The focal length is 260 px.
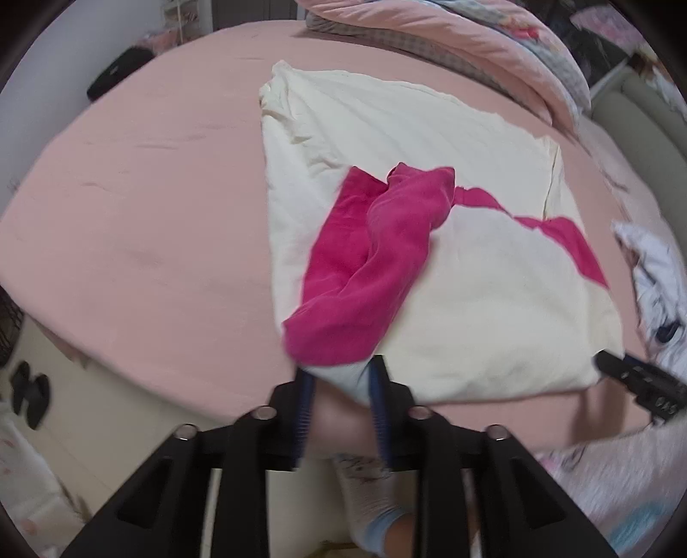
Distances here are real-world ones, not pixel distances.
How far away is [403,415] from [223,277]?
139mm

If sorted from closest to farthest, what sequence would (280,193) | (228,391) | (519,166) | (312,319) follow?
(312,319) < (228,391) < (280,193) < (519,166)

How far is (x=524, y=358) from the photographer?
137mm

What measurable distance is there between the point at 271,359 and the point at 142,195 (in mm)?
204

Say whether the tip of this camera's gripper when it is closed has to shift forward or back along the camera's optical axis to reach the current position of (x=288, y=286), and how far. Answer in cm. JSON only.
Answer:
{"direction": "forward", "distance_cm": 3.5}

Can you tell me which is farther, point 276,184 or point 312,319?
point 276,184

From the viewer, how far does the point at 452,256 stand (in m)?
0.152

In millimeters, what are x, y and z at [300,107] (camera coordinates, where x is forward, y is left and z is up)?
(254, 46, 221)

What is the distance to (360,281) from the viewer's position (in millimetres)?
121

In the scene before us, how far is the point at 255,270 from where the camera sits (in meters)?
0.169

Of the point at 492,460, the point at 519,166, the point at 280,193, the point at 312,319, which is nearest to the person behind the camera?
the point at 492,460

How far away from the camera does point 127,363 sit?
131 mm

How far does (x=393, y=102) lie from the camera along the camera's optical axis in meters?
0.300

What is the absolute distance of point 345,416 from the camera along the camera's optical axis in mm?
137

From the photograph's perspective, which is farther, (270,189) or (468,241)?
(270,189)

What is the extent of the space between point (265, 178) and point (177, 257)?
0.324 ft

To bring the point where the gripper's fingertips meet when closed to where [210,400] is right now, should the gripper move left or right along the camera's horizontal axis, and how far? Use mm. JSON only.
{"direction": "left", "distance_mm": 75}

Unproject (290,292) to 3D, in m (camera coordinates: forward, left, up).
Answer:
(0.163, 0.031, 0.001)

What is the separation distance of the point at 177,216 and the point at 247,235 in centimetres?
7.0

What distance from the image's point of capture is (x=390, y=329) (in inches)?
5.48

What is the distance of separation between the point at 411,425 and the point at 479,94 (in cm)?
64.9

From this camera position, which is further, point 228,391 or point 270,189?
point 270,189

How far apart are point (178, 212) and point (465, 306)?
0.226 metres

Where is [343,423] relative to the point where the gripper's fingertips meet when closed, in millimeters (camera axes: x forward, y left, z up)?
(5, -2, -37)

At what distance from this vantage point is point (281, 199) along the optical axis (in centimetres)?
19.6

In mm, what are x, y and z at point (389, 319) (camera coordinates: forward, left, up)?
(124, -24, -12)

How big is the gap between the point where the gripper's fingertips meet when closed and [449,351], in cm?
6.2
